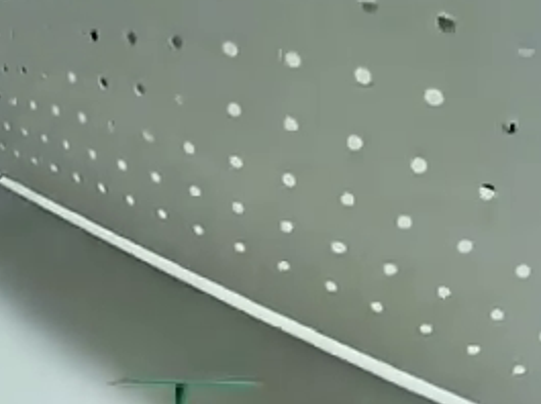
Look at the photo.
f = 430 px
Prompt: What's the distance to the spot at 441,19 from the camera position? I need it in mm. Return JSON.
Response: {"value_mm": 113}

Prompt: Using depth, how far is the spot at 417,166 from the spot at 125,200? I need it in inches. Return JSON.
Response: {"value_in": 6.9}

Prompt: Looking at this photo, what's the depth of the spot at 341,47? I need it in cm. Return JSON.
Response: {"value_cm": 13.6}

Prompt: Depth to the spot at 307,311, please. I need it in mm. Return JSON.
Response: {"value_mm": 223}

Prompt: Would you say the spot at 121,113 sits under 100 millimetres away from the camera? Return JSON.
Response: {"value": false}

